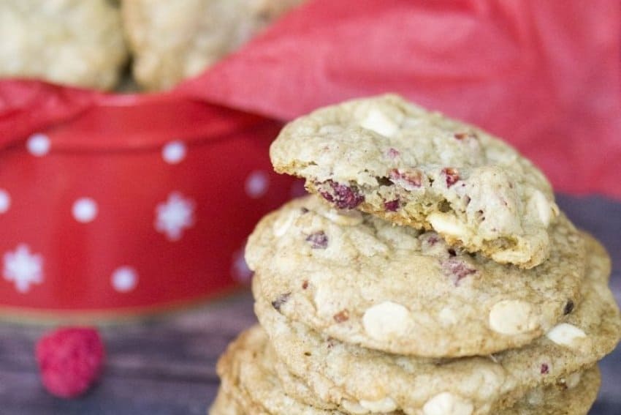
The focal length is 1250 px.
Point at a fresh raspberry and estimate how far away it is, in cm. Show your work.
Location: (70, 360)
Edges: (51, 393), (89, 328)
Size in pixels = sqrt((89 - 51)^2 + (393 - 328)^2) = 75 px
True size: about 2.1 cm
Depth = focal length * true size / size in pixels = 1250 * 2.1 / 75 = 35.0 cm
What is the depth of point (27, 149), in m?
0.353
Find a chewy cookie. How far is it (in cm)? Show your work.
Location: (406, 283)
Edges: (248, 260), (573, 307)
Size in pixels = sqrt((573 - 248)^2 + (307 - 260)^2) = 328 px
True size: about 7.2 cm
Depth = focal length * true size / size in pixels = 1250 * 7.2 / 328 = 27.4 cm
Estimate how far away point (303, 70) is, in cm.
36.4
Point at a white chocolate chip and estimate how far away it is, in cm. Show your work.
Location: (512, 317)
Edges: (489, 316), (536, 318)
Size in pixels = sqrt((536 - 489)^2 + (318 - 316)^2) = 47 px
True size: about 1.0 cm
Depth = focal length * true size / size in pixels = 1250 * 1.0 / 47 = 26.6 cm
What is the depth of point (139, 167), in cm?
36.0
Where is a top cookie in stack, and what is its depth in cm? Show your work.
Location: (424, 176)
Edges: (286, 128), (553, 222)
Size in pixels = sqrt((553 - 286)^2 + (222 - 128)^2) = 283 px
True size: about 6.2 cm
Depth = focal length * true size / size in pixels = 1250 * 6.2 / 283 = 27.4 cm
